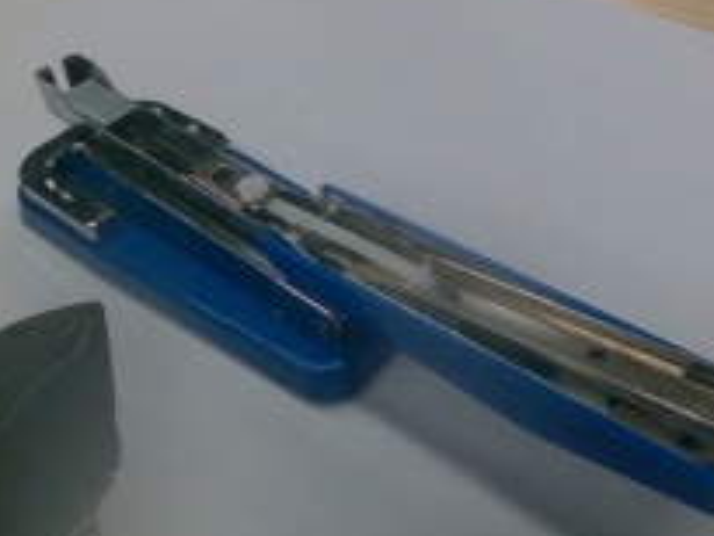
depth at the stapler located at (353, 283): 16.7 cm.
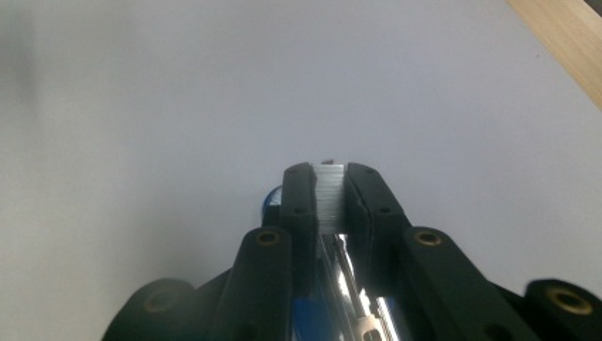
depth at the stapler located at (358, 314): 9.5 cm.
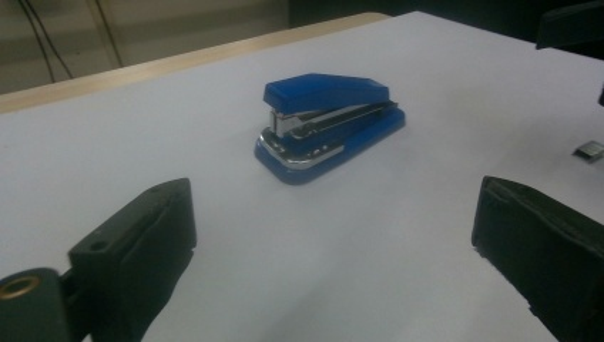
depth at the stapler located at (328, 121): 23.3 cm.
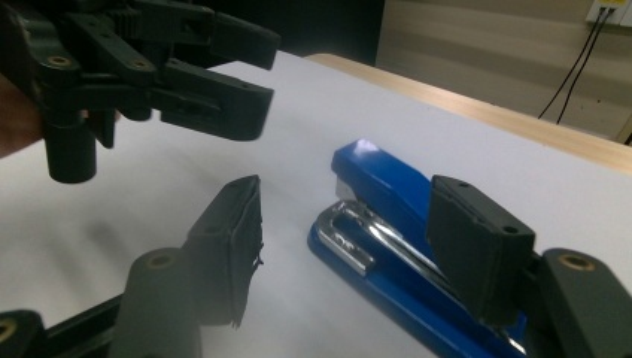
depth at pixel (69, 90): 10.0 cm.
